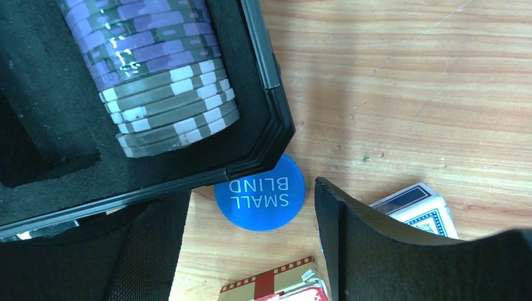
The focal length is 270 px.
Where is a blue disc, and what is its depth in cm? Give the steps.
Position in the image: (259, 199)
Endpoints: (225, 215), (304, 181)
Apparent span = sqrt((304 - 225)^2 + (215 - 181)^2) = 86 px
Actual span: about 4.9 cm
Distance = focal length * actual span / apparent span = 270 * 4.9 / 86 = 15.4 cm
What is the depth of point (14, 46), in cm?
10.2
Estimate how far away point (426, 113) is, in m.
0.14
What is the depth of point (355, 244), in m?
0.09
